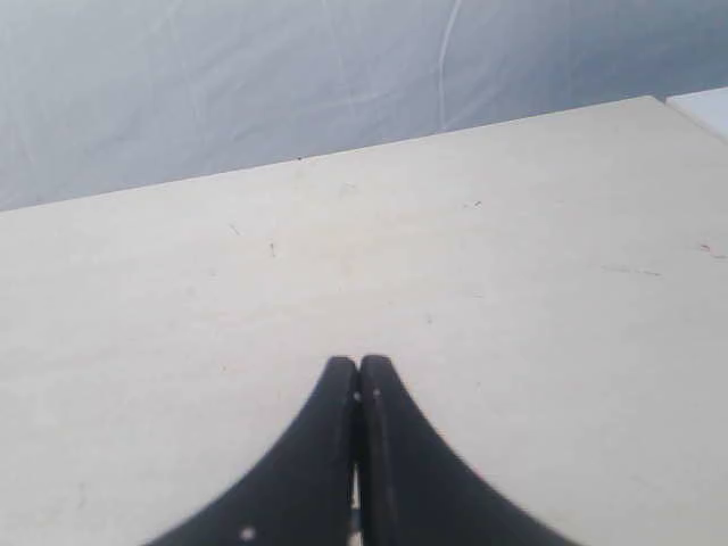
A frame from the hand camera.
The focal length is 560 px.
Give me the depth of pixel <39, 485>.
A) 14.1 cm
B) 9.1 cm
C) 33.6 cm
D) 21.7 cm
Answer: C) 33.6 cm
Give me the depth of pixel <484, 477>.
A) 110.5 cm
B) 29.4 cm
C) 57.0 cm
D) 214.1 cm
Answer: B) 29.4 cm
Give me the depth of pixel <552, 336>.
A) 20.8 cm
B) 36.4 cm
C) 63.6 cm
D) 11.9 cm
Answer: B) 36.4 cm
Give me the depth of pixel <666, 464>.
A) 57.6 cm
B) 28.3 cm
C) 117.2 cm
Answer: B) 28.3 cm
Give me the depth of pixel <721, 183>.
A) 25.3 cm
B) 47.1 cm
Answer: B) 47.1 cm
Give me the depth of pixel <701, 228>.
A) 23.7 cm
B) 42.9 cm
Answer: B) 42.9 cm
